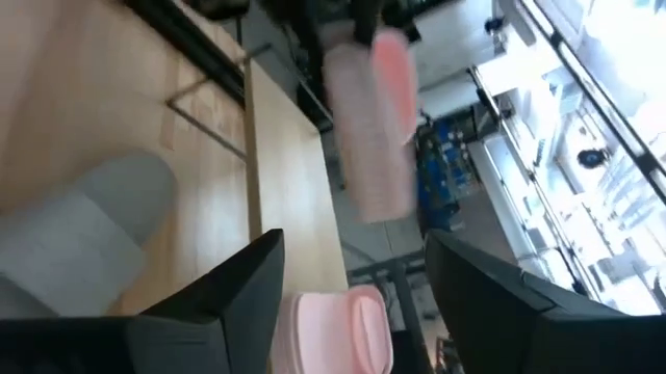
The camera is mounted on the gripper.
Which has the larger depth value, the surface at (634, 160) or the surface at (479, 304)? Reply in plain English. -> Given the surface at (634, 160) and the surface at (479, 304), the farther one from the lens is the surface at (634, 160).
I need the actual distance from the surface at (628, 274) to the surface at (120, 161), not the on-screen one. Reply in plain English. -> The vector from the surface at (628, 274) to the surface at (120, 161) has a length of 4.71m.
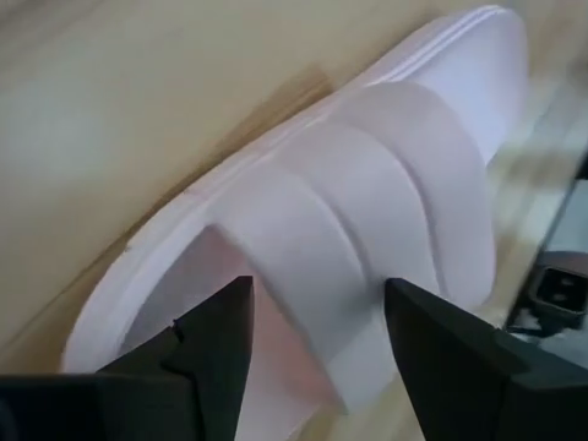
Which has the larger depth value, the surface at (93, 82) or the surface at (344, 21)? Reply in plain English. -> Given the surface at (93, 82) and the surface at (344, 21), the farther one from the lens is the surface at (344, 21).
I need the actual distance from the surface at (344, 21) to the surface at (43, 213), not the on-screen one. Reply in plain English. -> The vector from the surface at (344, 21) to the surface at (43, 213) has a length of 0.14m.
